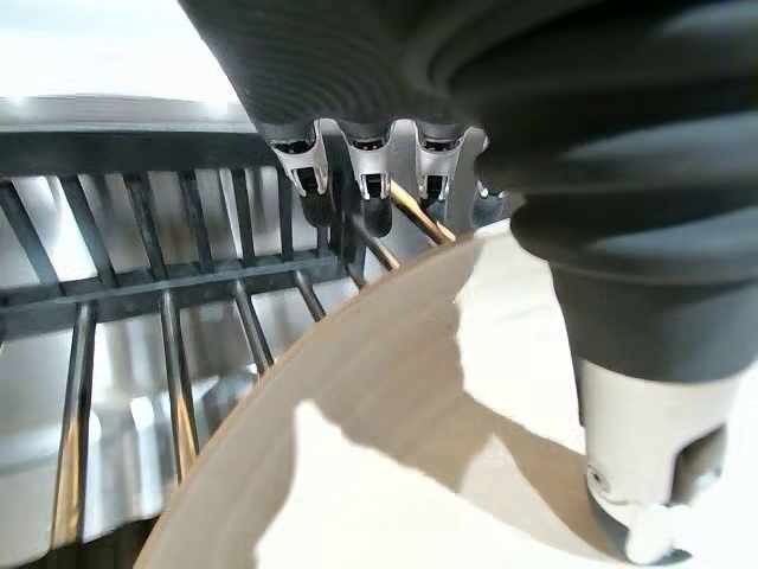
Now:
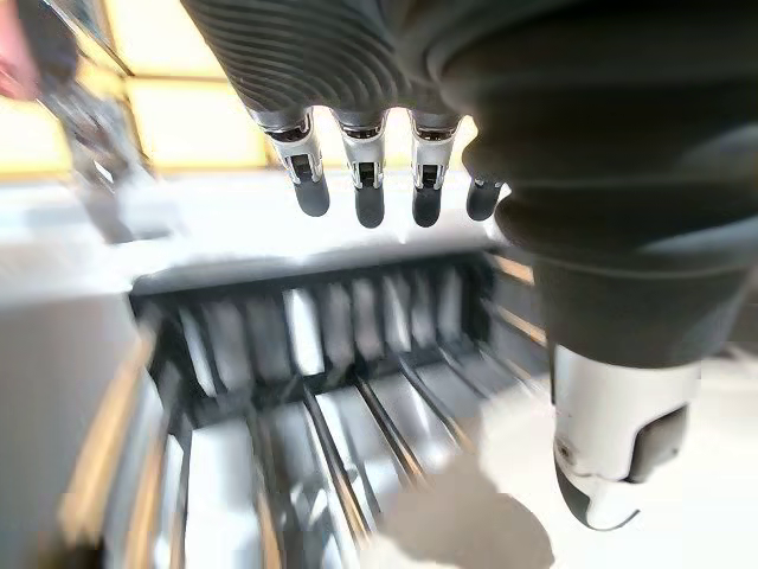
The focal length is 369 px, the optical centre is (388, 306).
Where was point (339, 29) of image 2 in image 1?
on the gripper
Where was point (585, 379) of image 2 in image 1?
on the gripper
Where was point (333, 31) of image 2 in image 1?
on the gripper
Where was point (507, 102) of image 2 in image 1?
on the gripper
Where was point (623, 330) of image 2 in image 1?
on the gripper
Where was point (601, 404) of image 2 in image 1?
on the gripper
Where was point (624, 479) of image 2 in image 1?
on the gripper
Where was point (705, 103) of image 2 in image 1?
on the gripper
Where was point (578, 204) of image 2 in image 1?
on the gripper
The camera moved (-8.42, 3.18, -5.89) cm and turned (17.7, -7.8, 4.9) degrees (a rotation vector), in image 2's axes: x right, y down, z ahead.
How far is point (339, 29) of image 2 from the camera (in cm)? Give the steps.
Match in image 1: it moves with the camera, so can't triangulate
Depth ≈ 6.9 cm
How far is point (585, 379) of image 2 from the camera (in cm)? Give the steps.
Match in image 1: it moves with the camera, so can't triangulate
Depth ≈ 6.4 cm
